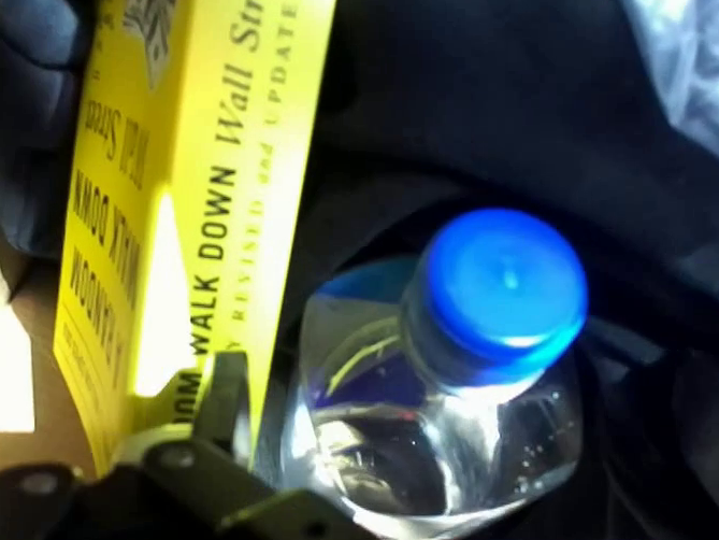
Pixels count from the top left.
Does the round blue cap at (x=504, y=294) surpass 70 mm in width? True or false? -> false
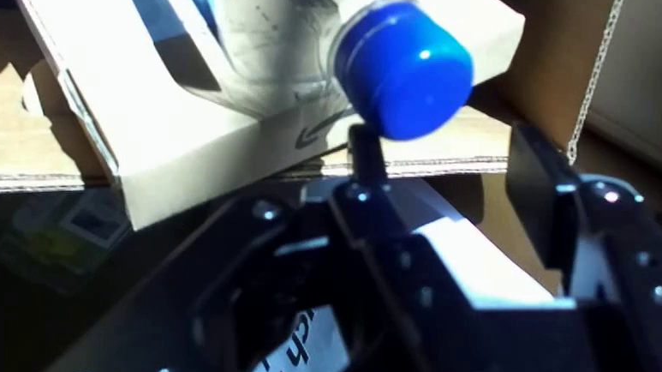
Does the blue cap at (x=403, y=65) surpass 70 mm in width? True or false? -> false
